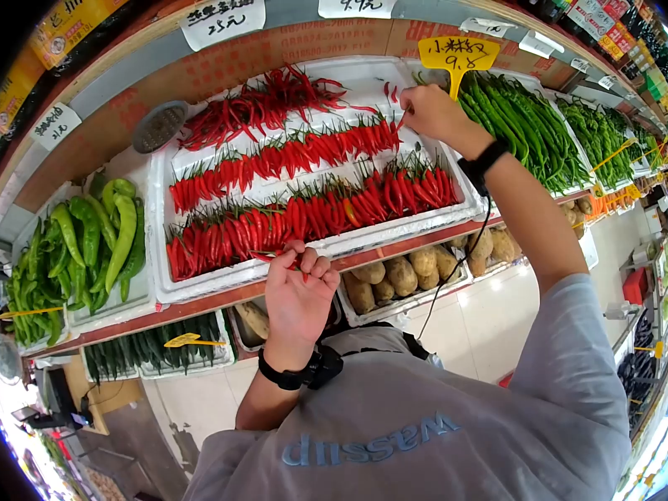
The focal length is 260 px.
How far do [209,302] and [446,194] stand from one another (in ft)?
1.556

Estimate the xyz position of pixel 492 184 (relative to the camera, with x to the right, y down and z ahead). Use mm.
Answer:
(198, -86, 273)

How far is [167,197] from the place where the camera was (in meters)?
0.406

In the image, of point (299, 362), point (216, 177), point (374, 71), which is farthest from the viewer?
point (374, 71)

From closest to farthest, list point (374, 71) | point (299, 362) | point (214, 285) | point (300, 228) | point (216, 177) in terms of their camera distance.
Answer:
1. point (299, 362)
2. point (214, 285)
3. point (300, 228)
4. point (216, 177)
5. point (374, 71)

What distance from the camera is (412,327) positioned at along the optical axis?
1.136 metres

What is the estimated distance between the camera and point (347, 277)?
0.757 m

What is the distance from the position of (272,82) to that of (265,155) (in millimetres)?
180

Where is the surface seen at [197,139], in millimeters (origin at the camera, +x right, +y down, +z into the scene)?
(-301, -242, 467)

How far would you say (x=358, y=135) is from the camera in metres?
0.463

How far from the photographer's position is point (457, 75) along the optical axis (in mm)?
277

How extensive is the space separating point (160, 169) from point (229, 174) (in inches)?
6.04

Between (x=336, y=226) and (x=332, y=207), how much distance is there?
0.112 ft

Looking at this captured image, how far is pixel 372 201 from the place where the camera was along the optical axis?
41.6cm

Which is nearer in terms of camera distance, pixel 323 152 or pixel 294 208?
pixel 294 208

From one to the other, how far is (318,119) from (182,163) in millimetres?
308

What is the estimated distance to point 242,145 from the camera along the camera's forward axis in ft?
1.511

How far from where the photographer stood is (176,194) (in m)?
0.425

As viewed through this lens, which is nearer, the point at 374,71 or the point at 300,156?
the point at 300,156

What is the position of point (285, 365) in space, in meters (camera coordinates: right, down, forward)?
(-0.063, 0.142, 0.294)

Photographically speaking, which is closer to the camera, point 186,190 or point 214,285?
point 214,285

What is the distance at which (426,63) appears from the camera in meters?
0.267

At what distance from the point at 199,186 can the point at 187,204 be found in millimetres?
40
